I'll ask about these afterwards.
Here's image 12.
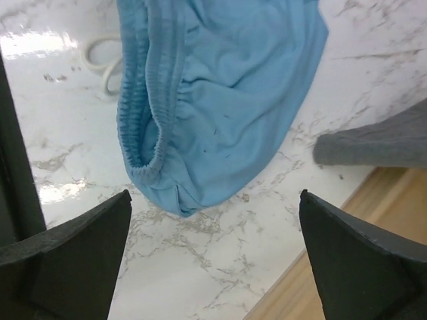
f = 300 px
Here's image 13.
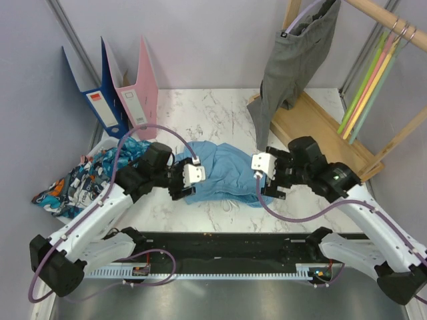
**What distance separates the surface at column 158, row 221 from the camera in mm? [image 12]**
347 millimeters

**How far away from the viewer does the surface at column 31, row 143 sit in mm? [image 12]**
299 millimeters

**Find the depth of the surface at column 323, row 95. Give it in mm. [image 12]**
405 millimeters

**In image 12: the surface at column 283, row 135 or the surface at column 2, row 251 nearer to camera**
the surface at column 2, row 251

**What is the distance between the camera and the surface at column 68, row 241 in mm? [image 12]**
90 millimeters

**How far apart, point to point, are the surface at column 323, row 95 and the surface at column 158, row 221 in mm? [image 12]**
277 millimeters

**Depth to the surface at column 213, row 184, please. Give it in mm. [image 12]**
330 millimeters

